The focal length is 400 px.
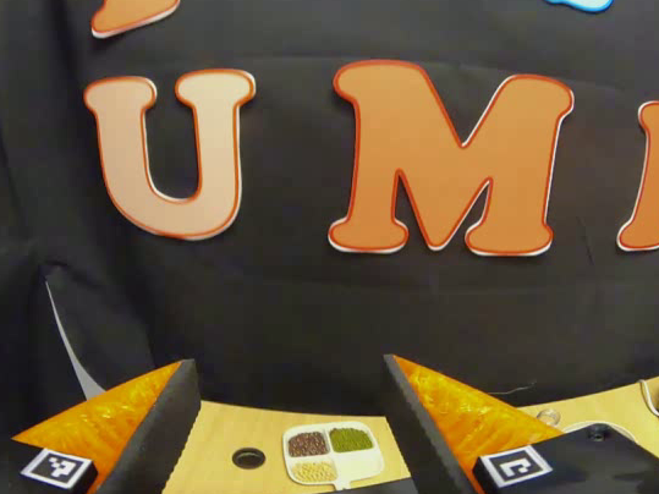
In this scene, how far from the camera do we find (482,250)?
0.573 m

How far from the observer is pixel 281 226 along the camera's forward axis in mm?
587

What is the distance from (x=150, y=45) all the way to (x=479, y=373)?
0.860 m

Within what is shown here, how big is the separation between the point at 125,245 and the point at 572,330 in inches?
34.02

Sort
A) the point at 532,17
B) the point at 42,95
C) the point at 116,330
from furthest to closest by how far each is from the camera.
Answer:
the point at 116,330, the point at 42,95, the point at 532,17

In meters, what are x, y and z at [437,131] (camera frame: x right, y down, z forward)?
(0.153, -0.177, 0.507)

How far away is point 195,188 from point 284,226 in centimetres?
15.8

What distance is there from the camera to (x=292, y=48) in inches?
18.97

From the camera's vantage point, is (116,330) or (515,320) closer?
(515,320)

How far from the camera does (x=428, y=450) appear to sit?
0.097 metres

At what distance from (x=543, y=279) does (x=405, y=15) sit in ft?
1.689

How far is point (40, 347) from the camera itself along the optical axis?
668 mm

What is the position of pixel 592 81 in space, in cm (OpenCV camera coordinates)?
(42.5, -27.0, 45.9)

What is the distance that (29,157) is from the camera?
0.574 meters

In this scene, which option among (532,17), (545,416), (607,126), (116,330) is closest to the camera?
(532,17)

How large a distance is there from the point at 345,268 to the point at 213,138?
0.987 feet

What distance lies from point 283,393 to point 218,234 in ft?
1.263

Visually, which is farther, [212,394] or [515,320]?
[212,394]

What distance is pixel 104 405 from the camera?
0.347 ft

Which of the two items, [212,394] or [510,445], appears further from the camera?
[212,394]

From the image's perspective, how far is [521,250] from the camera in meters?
0.569

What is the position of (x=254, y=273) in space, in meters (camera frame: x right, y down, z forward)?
(-0.119, 0.050, 0.624)

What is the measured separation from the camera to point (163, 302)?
69.4 centimetres
